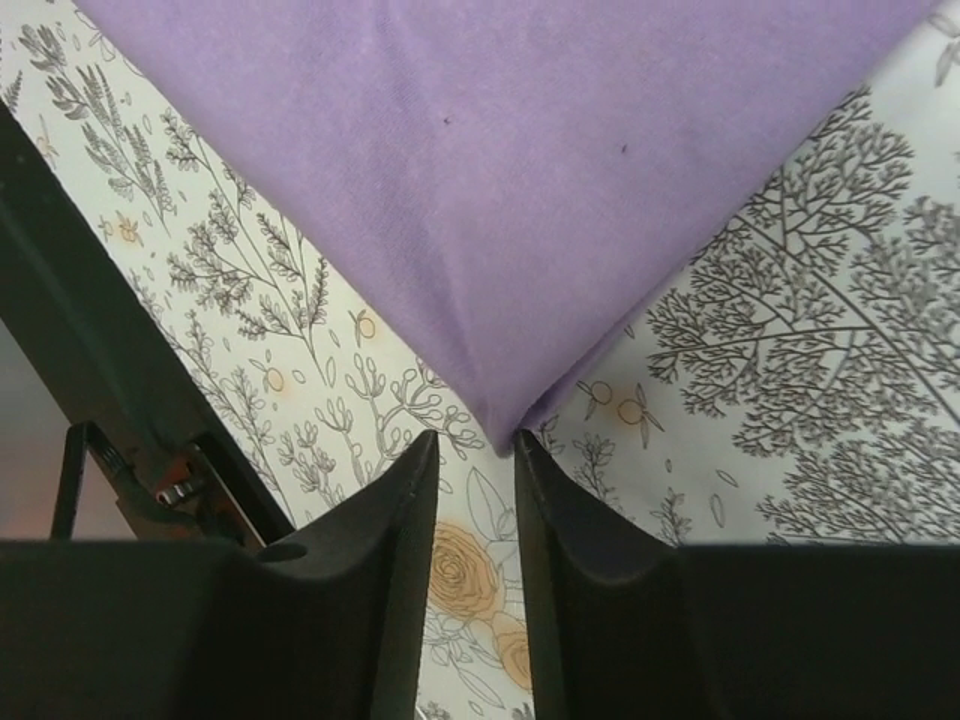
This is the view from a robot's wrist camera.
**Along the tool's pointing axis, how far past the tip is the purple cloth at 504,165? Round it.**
~0.05 m

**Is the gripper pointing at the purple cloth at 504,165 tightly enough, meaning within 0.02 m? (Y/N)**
N

